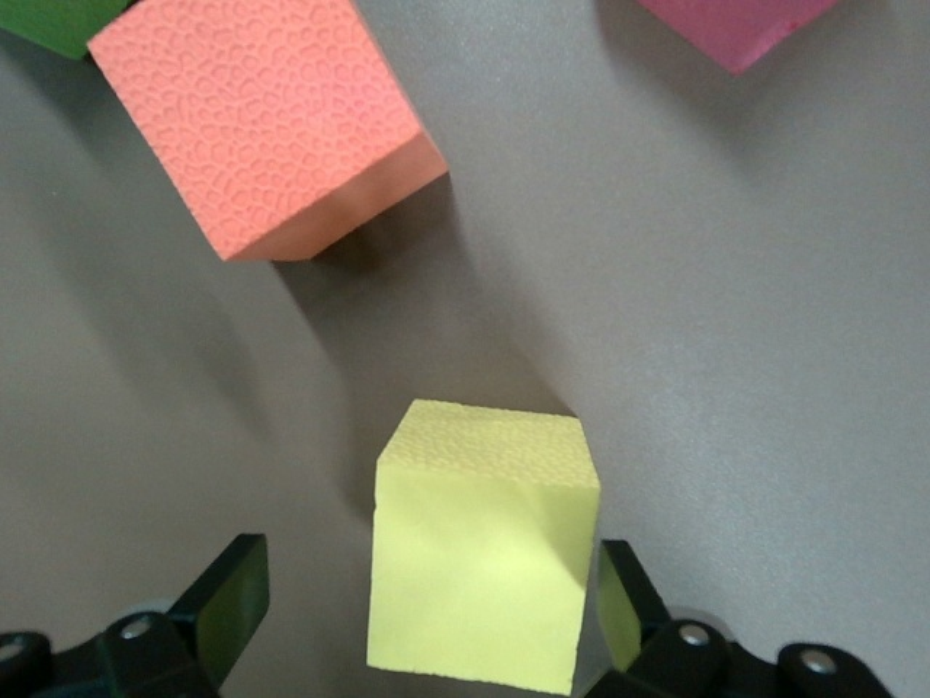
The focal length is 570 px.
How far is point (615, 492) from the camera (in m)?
0.21
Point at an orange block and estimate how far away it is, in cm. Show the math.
Pixel: (269, 117)
Opposite edges: (164, 168), (371, 37)
Apparent size = sqrt((371 - 164)^2 + (168 - 37)^2) = 245 px
Actual size: about 5.9 cm
Distance = focal length * actual size / apparent size = 570 * 5.9 / 245 = 13.7 cm
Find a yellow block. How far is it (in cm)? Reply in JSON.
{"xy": [487, 553], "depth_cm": 14.9}
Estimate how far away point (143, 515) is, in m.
0.22
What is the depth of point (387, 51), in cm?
18.4
